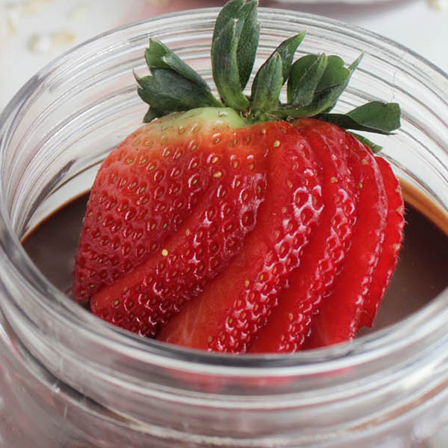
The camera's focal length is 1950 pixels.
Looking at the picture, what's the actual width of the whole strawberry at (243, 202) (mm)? roughly 38 mm
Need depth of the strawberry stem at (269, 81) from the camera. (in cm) The strawberry stem at (269, 81) sits about 25.5 cm away.
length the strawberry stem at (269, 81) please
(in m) I'd put the strawberry stem at (269, 81) at 0.034 m.
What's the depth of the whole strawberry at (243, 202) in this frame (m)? It's 0.250 m away.
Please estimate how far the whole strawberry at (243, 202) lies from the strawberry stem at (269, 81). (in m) About 0.017 m.
